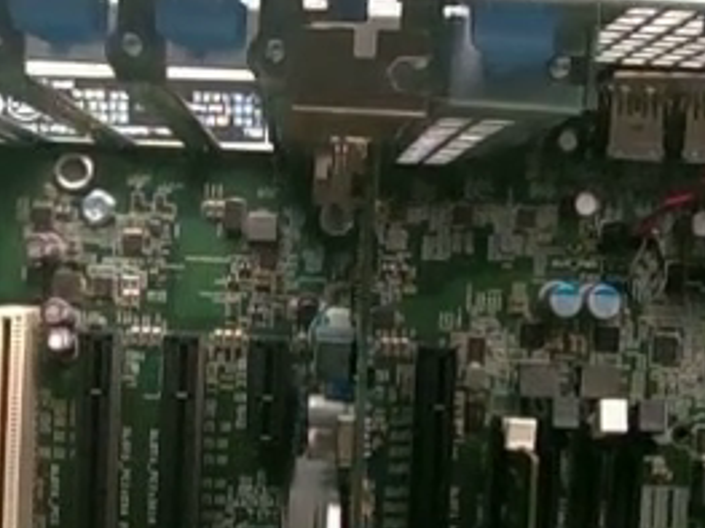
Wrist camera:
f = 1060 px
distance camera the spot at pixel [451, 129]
183 millimetres

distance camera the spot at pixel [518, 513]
243 millimetres

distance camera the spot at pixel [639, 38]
199 millimetres

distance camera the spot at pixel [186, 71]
154 millimetres

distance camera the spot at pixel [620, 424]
245 millimetres

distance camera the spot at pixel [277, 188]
260 millimetres

